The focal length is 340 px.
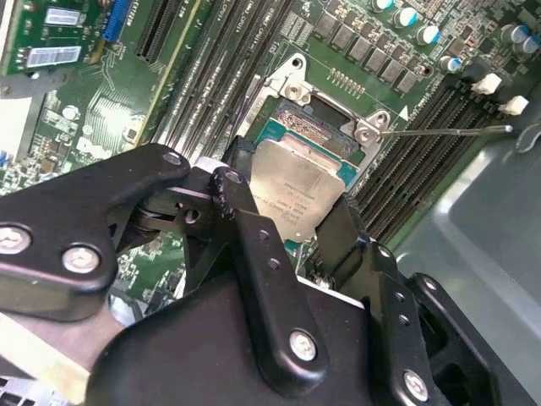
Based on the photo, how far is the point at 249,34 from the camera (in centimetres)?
16.6

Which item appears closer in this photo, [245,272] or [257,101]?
[245,272]

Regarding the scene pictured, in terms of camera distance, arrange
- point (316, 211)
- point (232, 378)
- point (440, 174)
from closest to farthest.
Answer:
point (232, 378) < point (316, 211) < point (440, 174)

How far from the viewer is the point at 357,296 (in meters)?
0.105

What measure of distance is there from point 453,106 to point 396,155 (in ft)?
0.126

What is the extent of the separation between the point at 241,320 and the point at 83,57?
14.1 cm

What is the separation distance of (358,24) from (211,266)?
141 millimetres

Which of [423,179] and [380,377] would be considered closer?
[380,377]

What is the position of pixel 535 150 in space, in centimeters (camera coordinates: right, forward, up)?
(13.7, 17.0, 2.6)

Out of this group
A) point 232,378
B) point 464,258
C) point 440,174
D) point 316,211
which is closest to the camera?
point 232,378

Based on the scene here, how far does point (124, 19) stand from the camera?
6.36 inches

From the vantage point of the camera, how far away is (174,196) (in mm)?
103

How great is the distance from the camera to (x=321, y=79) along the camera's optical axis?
17.7 centimetres

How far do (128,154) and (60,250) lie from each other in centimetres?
4.4

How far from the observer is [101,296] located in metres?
0.062

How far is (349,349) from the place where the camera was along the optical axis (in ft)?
0.254

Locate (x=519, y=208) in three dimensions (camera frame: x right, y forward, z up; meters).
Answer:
(0.122, 0.162, -0.004)

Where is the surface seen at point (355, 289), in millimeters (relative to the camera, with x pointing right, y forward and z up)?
(28, 110, -29)

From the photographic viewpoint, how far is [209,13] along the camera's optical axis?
0.161 meters

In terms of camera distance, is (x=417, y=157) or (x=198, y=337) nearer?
(x=198, y=337)

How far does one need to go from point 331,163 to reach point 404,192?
0.082m

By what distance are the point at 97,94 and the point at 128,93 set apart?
0.63 inches

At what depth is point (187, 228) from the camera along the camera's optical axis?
10.8 cm
